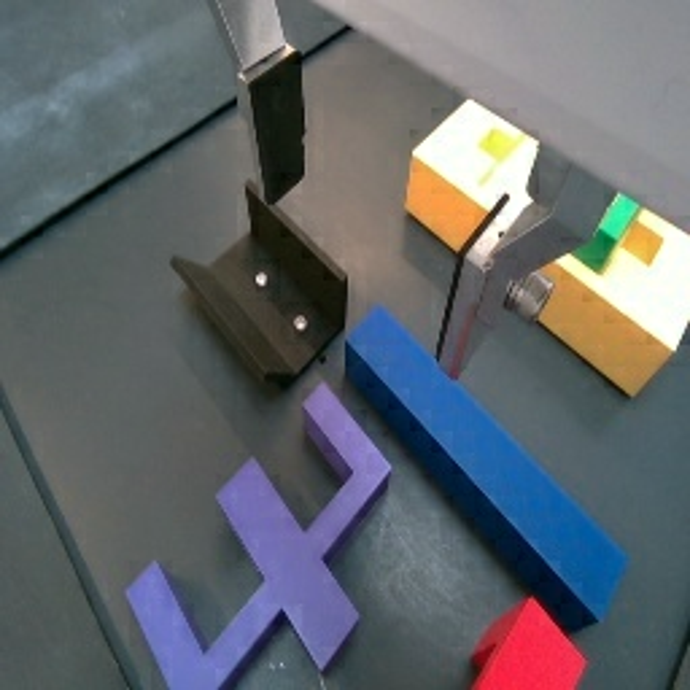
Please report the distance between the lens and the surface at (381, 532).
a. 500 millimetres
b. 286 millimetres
b
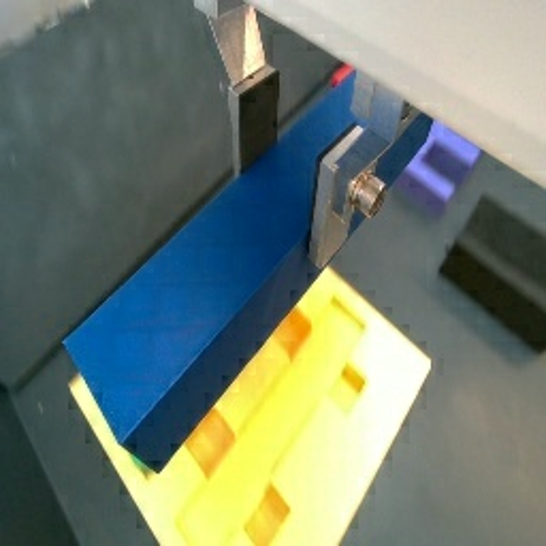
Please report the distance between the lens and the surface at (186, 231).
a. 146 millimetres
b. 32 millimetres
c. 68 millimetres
a
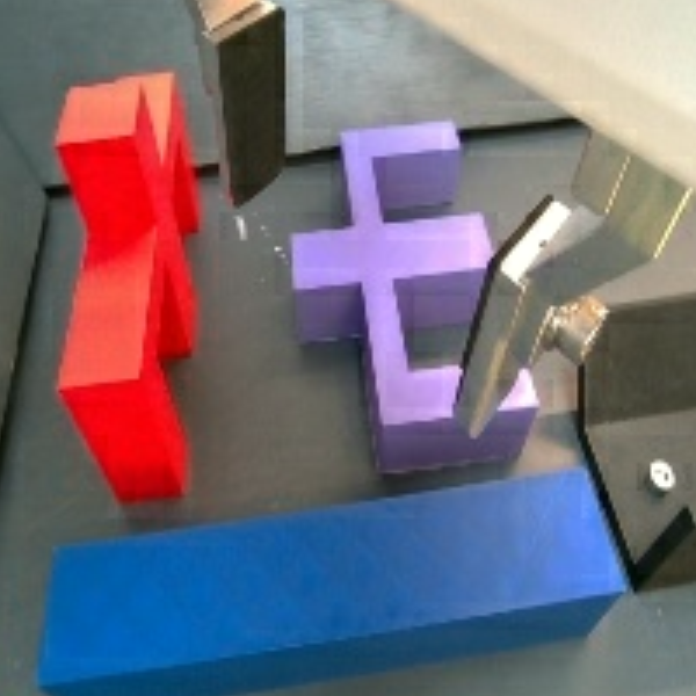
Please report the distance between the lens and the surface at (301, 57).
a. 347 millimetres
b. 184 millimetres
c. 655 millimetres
a
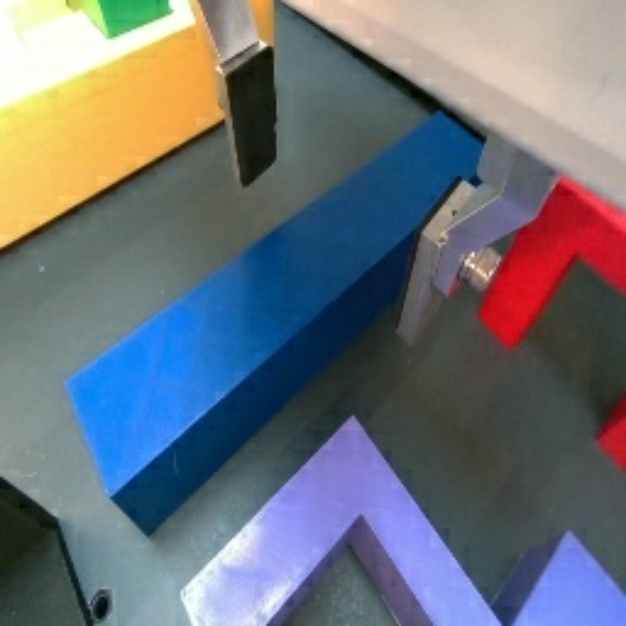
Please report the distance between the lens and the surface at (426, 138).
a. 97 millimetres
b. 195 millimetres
b
